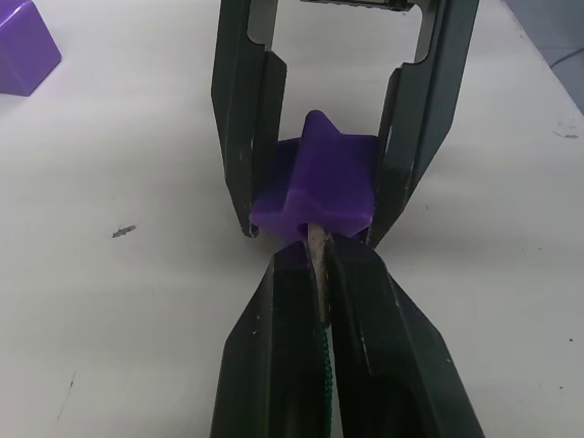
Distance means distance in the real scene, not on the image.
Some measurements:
Q: Distance from the spot at (159, 222) to the spot at (246, 311)? A rough figure will do.
A: Approximately 7 cm.
Q: Measure how much further back the spot at (159, 222) is relative to the spot at (66, 403). A rough figure will do.
A: Approximately 3 cm.
Q: How distant is the spot at (242, 344) from the spot at (144, 253)? A rough figure will do.
A: Approximately 7 cm.
Q: distance from camera to the spot at (242, 344)? A rough figure will do.
A: Approximately 7 cm.
Q: Can you tell me which is farther away, the spot at (246, 311) or the spot at (559, 367)?
A: The spot at (559, 367).
Q: quick q: the spot at (144, 253) farther from cam than the spot at (425, 76)?
A: Yes.
